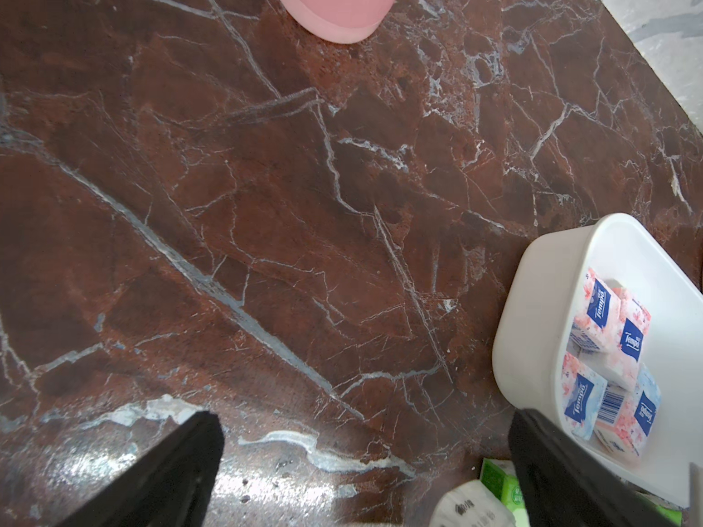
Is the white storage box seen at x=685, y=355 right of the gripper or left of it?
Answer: right
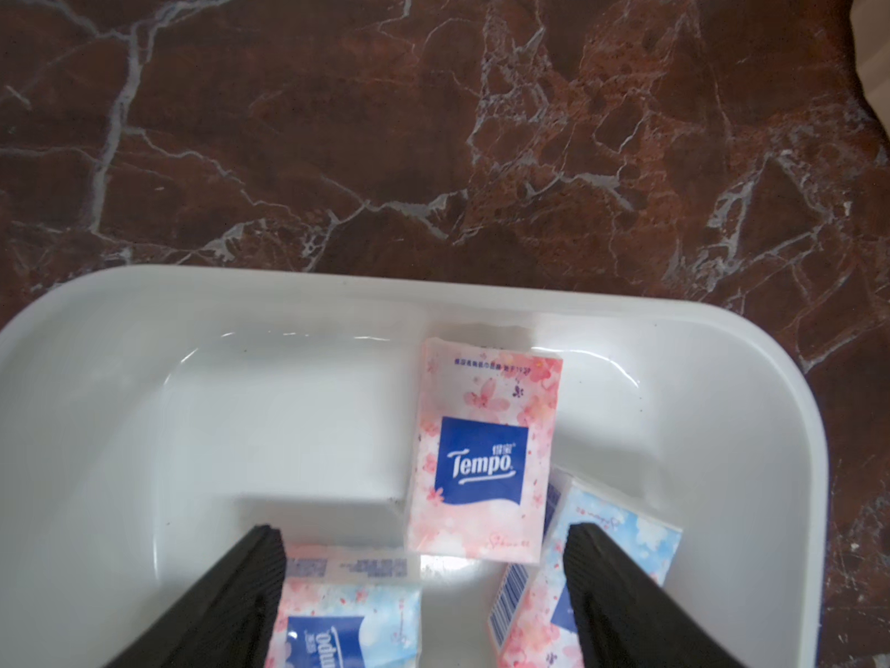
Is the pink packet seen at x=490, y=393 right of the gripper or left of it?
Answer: right
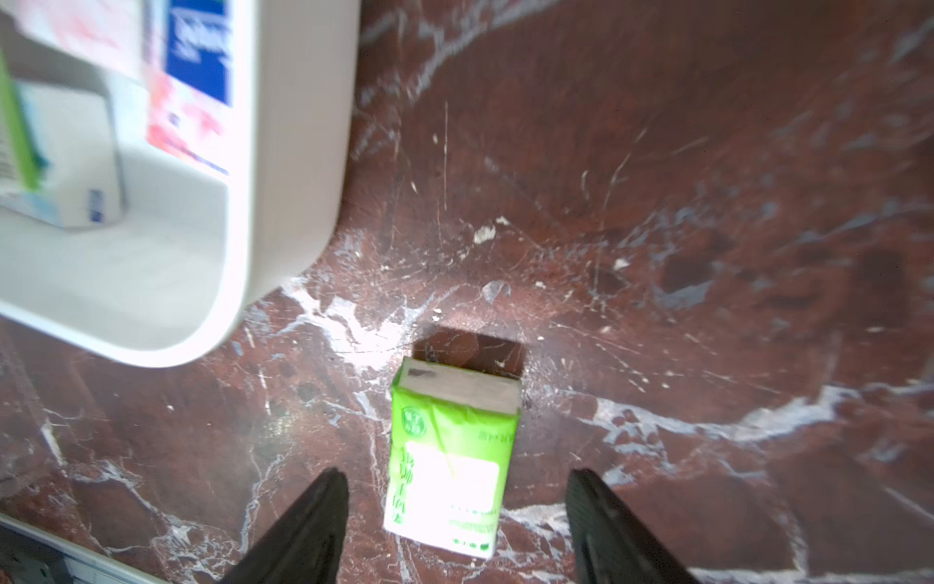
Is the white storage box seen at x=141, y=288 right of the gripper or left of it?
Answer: left
